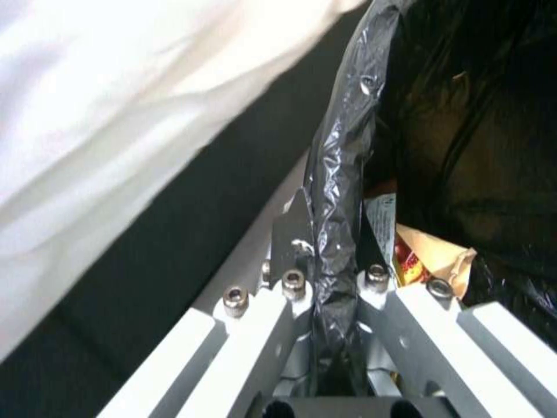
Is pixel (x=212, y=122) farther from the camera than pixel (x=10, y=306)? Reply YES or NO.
YES
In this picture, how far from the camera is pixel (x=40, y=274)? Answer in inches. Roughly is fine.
Around 4 in
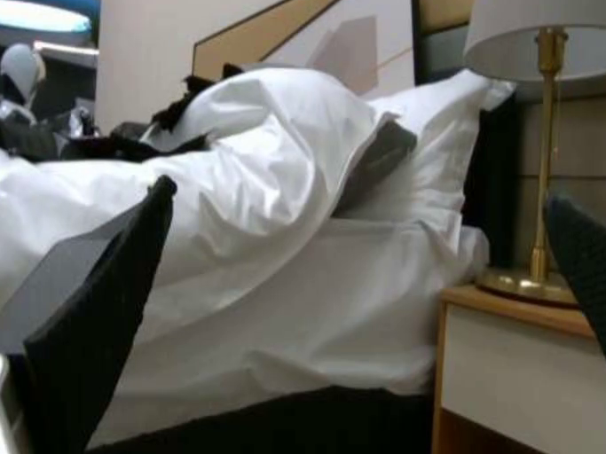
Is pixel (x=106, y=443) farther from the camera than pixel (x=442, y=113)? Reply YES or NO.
NO
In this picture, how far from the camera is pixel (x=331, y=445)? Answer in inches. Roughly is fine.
Around 27 in
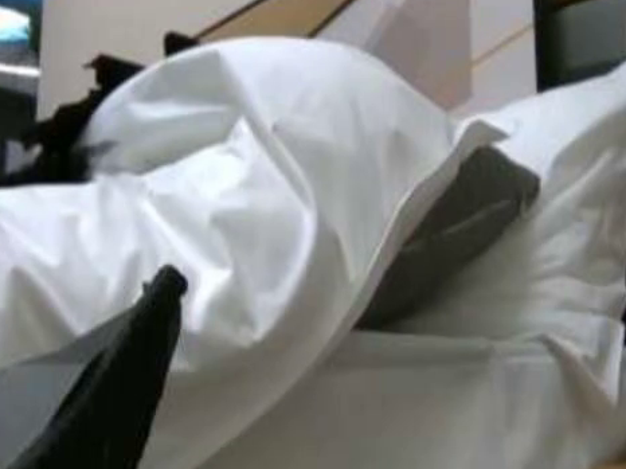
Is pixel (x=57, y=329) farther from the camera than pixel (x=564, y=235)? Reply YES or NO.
NO
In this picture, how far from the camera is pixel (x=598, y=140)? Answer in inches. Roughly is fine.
Around 29 in
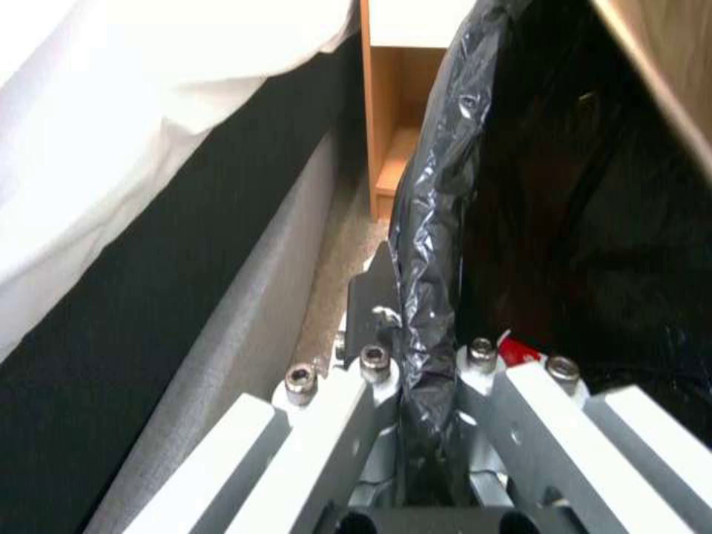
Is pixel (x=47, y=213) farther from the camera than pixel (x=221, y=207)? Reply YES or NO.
NO
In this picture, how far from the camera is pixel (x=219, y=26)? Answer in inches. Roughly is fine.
Around 11 in
